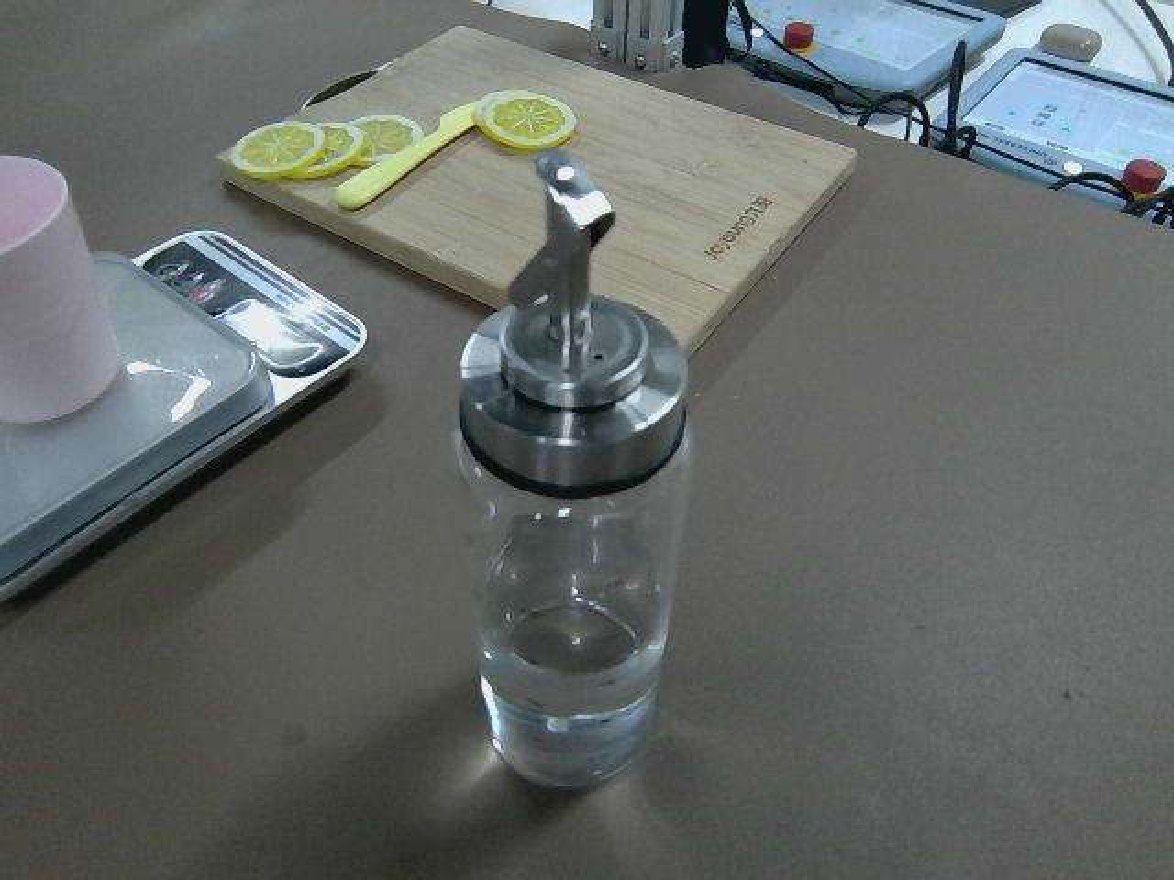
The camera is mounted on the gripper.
quick one: does the bottle move right or left to get to the cup?
A. right
B. left

B. left

Which is it for the bottle to reach the cup: farther from the camera, or closer to it?
A. farther
B. closer

A. farther

Does the bottle have a width larger than 74 mm?
A. Yes
B. No

B. No

